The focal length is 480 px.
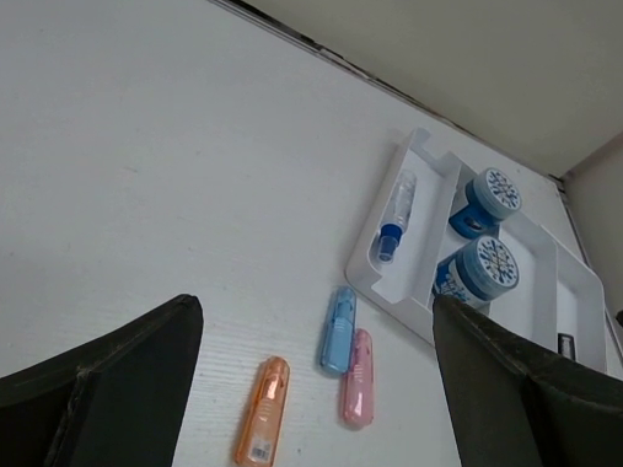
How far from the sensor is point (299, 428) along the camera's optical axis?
1.185ft

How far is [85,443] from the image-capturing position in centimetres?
8.1

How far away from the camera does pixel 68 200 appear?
0.36m

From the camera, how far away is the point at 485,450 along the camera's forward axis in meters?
0.09

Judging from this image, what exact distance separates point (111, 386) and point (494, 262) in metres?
0.45

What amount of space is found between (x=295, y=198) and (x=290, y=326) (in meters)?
0.14

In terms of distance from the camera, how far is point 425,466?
1.325 ft

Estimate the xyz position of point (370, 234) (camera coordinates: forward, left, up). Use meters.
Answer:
(0.476, -0.059, -0.001)

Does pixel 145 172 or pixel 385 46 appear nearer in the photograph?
pixel 145 172

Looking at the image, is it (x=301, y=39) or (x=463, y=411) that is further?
(x=301, y=39)

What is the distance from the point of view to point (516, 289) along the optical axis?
0.61 m

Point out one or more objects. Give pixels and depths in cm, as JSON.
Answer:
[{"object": "orange case", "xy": [261, 414], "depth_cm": 33.7}, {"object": "tray", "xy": [548, 291], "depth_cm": 60.5}]

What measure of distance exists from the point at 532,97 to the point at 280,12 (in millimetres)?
412

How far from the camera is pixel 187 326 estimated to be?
0.14 meters

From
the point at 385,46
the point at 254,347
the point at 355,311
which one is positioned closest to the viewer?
the point at 254,347

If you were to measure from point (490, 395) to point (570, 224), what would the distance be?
2.802ft

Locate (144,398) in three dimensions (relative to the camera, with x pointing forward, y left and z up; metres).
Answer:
(0.105, 0.037, -0.036)

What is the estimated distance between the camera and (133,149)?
1.344ft
